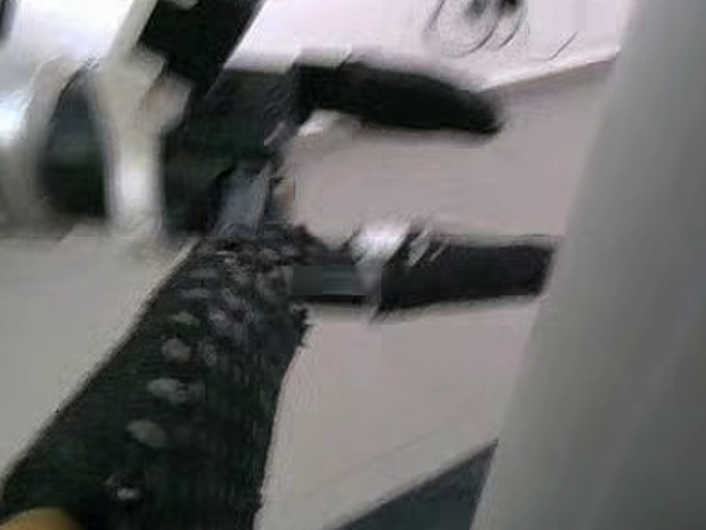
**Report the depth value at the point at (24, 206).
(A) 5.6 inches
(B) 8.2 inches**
(B) 8.2 inches

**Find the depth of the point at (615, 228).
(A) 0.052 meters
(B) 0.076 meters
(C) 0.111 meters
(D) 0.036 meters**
(B) 0.076 meters

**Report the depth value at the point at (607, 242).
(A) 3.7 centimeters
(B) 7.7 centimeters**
(B) 7.7 centimeters

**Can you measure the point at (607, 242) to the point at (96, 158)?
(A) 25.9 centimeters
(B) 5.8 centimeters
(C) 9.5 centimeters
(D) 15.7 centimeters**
(D) 15.7 centimeters

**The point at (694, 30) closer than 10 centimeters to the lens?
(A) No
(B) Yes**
(B) Yes

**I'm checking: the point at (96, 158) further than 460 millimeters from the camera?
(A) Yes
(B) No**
(B) No

